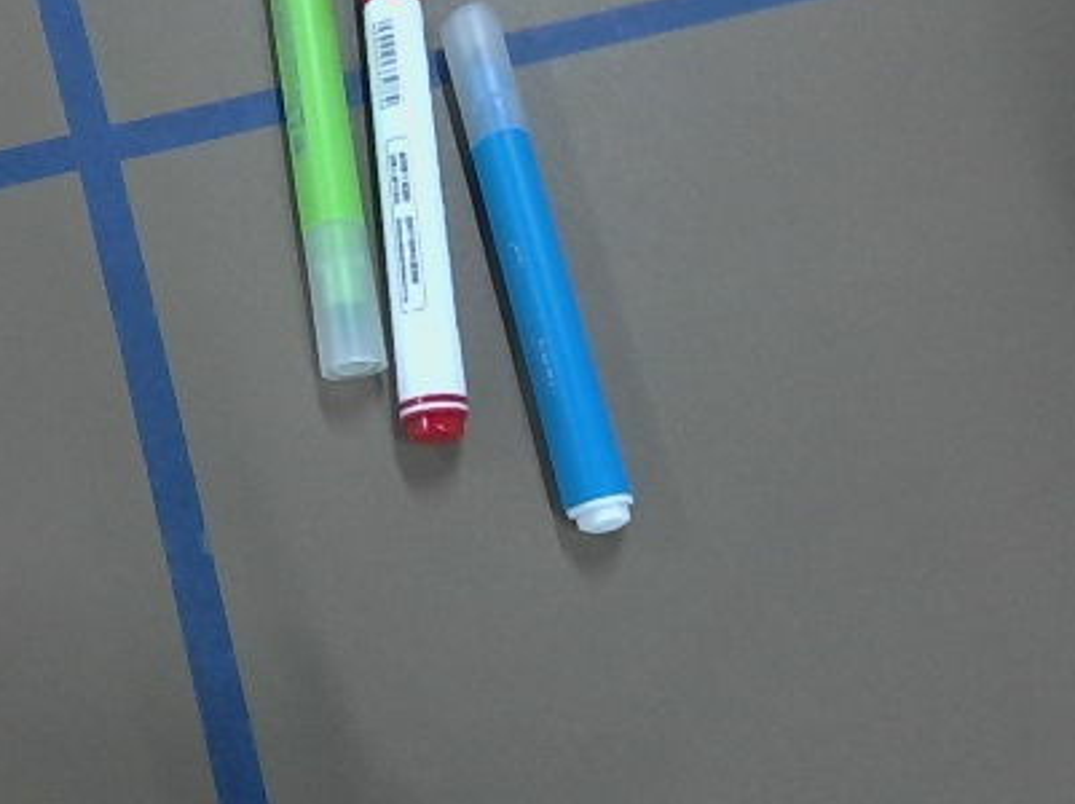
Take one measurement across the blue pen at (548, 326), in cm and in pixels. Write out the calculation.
Actual span ≈ 13.4 cm
Edge pixels: (458, 10), (606, 530)
Apparent span = sqrt((606 - 458)^2 + (530 - 10)^2) = 541 px
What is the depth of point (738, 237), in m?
0.309
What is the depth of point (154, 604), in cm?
27.4
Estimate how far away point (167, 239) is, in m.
0.301
